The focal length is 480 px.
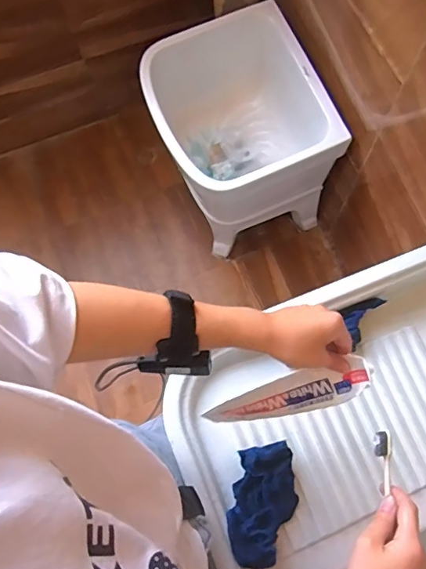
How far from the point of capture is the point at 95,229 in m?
1.505

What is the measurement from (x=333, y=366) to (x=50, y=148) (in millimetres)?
1414

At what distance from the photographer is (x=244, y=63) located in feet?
3.991

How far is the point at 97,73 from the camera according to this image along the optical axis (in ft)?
4.863

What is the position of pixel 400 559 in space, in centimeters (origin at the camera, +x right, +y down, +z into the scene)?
(15.7, 23.0, 37.8)

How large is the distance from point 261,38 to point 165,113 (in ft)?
0.960

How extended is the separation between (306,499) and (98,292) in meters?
0.388

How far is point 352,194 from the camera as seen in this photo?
4.155 ft

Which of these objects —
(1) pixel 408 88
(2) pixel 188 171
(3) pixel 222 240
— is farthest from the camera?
(3) pixel 222 240

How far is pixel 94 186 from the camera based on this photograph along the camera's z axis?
5.278ft

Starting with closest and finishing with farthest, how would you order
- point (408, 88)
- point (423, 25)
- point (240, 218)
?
point (423, 25) → point (408, 88) → point (240, 218)

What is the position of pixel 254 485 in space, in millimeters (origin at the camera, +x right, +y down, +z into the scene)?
(51, 246, 572)

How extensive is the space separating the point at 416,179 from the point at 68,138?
3.842 feet

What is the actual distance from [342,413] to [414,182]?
505 millimetres

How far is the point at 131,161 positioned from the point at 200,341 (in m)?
1.303

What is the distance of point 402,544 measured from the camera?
1.263ft

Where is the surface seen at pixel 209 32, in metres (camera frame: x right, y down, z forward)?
(-0.004, -0.576, 1.153)

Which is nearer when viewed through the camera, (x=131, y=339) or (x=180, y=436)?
(x=131, y=339)

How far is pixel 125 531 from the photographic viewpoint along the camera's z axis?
0.870 ft

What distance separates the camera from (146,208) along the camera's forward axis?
1.491m

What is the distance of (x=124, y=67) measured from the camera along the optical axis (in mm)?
1501

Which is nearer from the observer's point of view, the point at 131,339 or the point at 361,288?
the point at 131,339

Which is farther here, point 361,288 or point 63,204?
point 63,204
